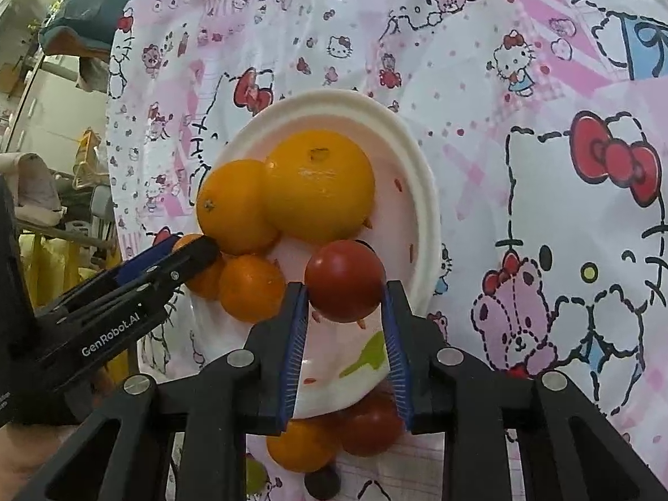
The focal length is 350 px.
Operator: With respect to the camera, is the red tomato at pixel (346, 281) moved farther or closer when it's brought to the green grape at pixel (256, 473)?
Robot: Farther
Operator: If the robot picked up the dark grape at pixel (322, 484) and carried it over to the red tomato at pixel (346, 281), would it move up or down in the image?
Robot: Up
Operator: Tell me if the green grape at pixel (256, 473) is up or down from the red tomato at pixel (346, 281) in this photo.
Robot: Down
Operator: Hey, quick question: would the red tomato at pixel (346, 281) be too wide for the gripper if the fingers open to 10 millimetres?
Robot: Yes
